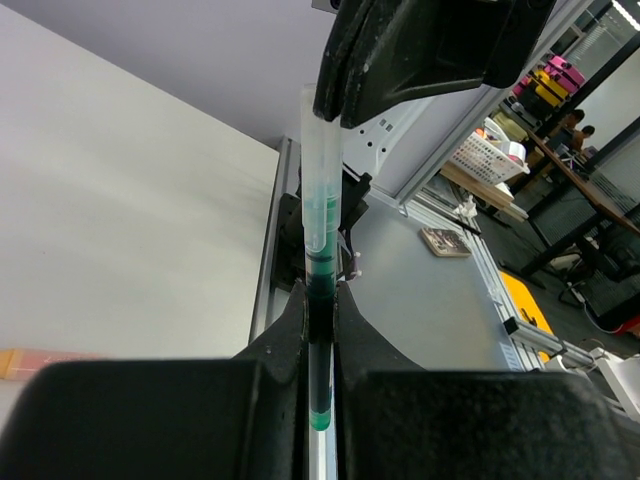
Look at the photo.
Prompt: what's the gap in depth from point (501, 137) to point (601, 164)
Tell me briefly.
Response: I'd say 3047 mm.

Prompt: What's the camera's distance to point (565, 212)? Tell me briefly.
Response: That's 4161 mm.

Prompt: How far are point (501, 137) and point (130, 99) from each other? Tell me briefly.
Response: Around 1022 mm, point to point.

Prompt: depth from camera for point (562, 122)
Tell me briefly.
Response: The camera is 4367 mm from point (562, 122).

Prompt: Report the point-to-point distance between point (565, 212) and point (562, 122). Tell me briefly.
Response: ~1052 mm

